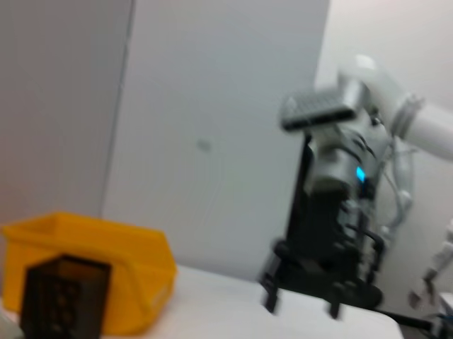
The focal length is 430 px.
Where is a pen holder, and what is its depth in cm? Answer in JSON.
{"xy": [62, 297], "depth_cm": 46.9}
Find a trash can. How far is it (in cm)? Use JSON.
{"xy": [121, 271], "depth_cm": 55.3}
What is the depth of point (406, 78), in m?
2.503
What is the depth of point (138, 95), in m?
0.908
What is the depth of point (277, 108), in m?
0.880
